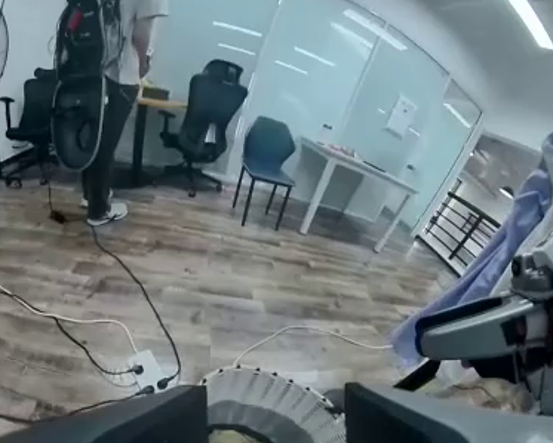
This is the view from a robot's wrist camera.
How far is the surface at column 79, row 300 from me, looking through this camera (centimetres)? 72.0 cm from the camera.
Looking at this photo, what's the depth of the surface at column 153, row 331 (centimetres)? Depth: 73.5 cm.
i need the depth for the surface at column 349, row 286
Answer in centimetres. Estimated at 148.4 cm.
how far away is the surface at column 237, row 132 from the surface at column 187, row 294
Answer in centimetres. It comes to 195.7 cm.
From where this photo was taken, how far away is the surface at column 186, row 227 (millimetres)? Its depth is about 1488 mm.
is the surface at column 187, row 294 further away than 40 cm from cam yes
